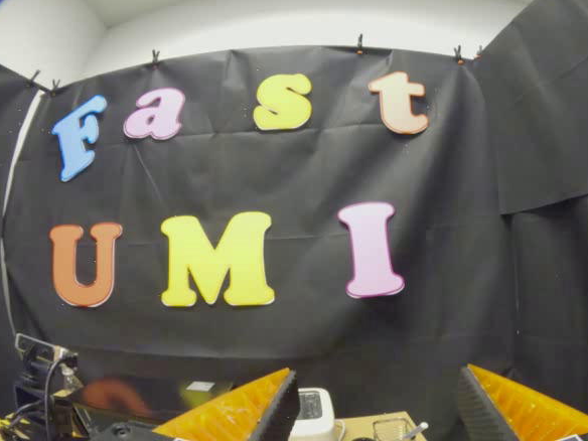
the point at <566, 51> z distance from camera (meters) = 0.514
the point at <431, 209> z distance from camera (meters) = 0.914
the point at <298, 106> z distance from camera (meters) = 1.016
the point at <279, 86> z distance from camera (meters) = 1.034
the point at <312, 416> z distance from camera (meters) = 0.527
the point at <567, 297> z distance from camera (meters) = 0.579
